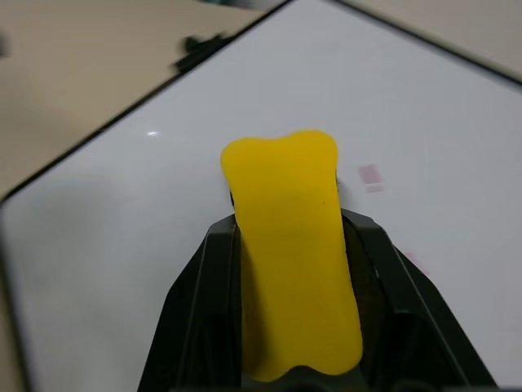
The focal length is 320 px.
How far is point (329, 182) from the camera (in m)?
0.091
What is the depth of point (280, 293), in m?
0.082
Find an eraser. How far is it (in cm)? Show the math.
Position in the image: (293, 256)
Edges: (279, 138), (304, 365)
Size in pixels = sqrt((304 - 279)^2 + (365 - 138)^2) = 228 px
Physical size ≈ 6.2 cm
Depth = focal length * physical size / size in pixels = 320 * 6.2 / 228 = 8.7 cm
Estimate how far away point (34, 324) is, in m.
0.110
